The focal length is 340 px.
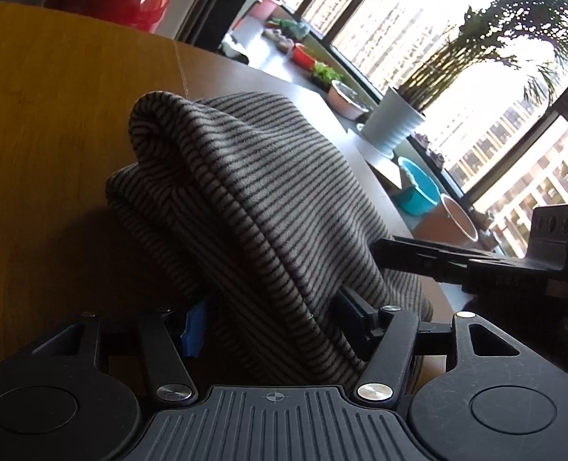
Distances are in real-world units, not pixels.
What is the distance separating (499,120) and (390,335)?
2198 mm

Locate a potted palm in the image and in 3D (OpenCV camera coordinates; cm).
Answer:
[400,115], at (68.9, -66.2, 183.8)

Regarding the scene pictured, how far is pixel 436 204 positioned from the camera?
5.173 ft

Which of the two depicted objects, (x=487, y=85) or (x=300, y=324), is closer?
(x=300, y=324)

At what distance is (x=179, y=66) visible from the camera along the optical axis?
1.145 ft

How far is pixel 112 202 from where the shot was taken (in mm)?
172

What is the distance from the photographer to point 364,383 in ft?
0.224

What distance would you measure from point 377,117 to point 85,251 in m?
2.032

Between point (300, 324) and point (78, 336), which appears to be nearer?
point (78, 336)

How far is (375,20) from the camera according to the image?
2453 mm

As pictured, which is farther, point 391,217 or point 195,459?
point 391,217

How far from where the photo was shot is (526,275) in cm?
17.9

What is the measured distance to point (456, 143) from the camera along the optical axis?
1.983m

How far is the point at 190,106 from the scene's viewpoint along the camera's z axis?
0.126 m

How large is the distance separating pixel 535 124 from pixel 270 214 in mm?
2125

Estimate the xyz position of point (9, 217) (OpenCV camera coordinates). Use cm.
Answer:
(-14.9, -0.5, 14.2)

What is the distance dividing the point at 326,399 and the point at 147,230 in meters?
0.128

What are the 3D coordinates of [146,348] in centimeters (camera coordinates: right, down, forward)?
(-3.5, 3.0, 7.8)
